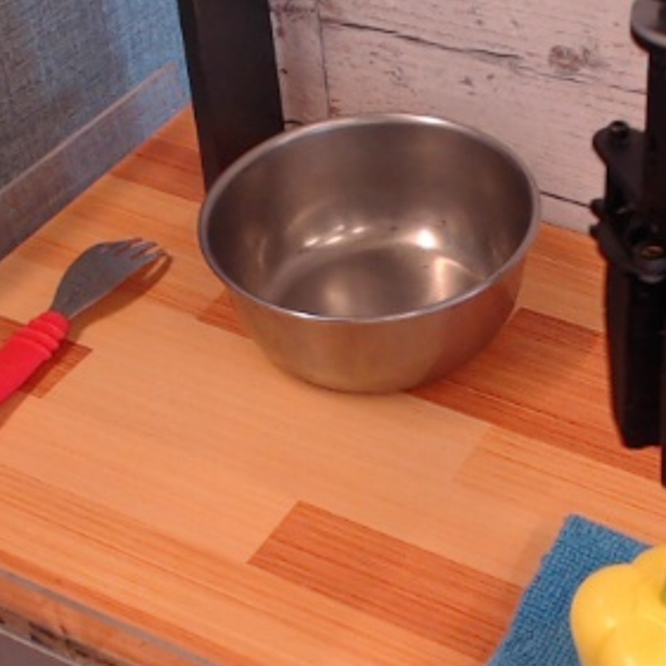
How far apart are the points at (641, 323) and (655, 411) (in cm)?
2.7
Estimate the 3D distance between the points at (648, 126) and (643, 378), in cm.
6.4
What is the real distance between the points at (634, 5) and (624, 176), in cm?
5.0
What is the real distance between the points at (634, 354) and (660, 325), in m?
0.009
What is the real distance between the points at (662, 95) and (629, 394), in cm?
7.7
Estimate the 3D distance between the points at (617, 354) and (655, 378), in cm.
1.1
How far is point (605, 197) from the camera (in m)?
0.358
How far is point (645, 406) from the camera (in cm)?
35.1
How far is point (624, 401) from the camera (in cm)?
34.9
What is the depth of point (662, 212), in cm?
31.1
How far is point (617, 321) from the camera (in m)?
0.339
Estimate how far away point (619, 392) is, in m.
0.350
